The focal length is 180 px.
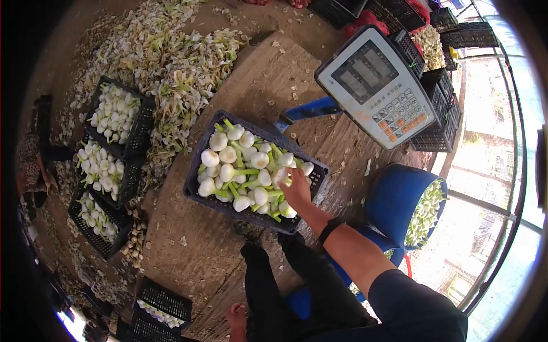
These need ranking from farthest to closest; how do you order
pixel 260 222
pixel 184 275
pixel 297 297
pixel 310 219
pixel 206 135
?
pixel 297 297 > pixel 184 275 > pixel 260 222 > pixel 206 135 > pixel 310 219

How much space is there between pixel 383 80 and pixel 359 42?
79mm

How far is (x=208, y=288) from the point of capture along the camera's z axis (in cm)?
96.0

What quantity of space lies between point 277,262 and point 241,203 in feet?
2.322

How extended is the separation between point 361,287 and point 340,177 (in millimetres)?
855

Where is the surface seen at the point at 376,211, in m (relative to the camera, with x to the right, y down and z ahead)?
(0.679, 0.315, 1.121)

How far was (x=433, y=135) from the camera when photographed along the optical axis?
1061 millimetres

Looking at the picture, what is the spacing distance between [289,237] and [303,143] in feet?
1.756

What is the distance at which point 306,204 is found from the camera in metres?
0.469

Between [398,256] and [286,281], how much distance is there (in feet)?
3.168

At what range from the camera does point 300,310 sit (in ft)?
3.877

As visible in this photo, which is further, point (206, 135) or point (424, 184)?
point (424, 184)

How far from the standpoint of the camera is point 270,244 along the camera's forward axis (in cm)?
101.3

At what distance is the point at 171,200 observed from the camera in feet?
2.577

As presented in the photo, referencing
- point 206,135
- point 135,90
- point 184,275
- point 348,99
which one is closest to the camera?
point 348,99

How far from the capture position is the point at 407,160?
4.493ft

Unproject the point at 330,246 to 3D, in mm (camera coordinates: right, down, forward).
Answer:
(121, 197, 399)

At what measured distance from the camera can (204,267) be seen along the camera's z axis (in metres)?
0.921

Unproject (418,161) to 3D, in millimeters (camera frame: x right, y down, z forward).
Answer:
(1499, -77, 1507)

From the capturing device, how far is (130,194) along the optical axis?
0.766 m

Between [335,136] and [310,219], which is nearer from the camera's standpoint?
[310,219]

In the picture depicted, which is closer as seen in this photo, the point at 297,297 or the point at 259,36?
the point at 259,36

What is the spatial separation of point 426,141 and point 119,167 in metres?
2.217
